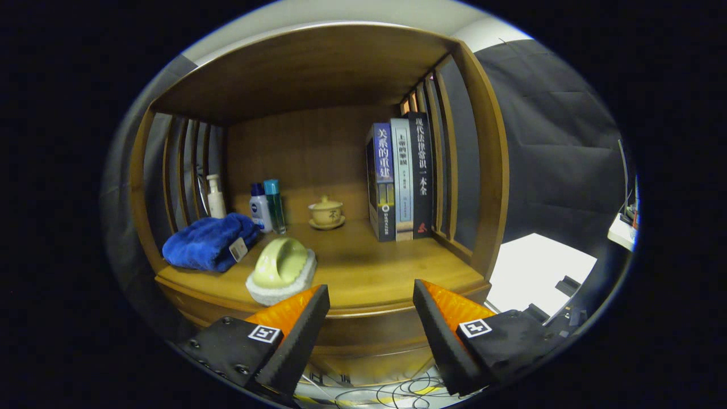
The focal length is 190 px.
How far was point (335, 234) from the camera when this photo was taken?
405 millimetres

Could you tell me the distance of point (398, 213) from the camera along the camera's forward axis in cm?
33.5

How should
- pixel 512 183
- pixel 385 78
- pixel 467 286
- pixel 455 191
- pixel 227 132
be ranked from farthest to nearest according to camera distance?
pixel 512 183 > pixel 227 132 > pixel 385 78 > pixel 455 191 > pixel 467 286

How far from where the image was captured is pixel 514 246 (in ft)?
1.661

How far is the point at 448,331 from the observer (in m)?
0.067

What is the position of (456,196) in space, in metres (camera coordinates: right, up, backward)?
(0.136, 0.028, -0.265)

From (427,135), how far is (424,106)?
7.9cm

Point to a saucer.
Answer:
[328, 227]

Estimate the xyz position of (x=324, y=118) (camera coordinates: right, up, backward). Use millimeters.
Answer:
(-124, 304, -455)

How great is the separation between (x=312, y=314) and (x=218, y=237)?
26.1 cm

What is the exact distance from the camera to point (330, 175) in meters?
0.495

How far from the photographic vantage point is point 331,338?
0.165 metres

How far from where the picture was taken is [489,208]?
17.7 centimetres

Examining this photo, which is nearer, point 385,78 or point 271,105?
point 385,78

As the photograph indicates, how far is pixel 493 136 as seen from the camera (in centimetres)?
14.9

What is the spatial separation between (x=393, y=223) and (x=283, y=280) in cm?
22.4

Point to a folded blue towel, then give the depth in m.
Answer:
[210,241], 0.216 m

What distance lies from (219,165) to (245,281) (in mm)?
424

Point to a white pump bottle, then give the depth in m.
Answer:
(214, 196), 0.357 m

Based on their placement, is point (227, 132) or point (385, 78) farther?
point (227, 132)
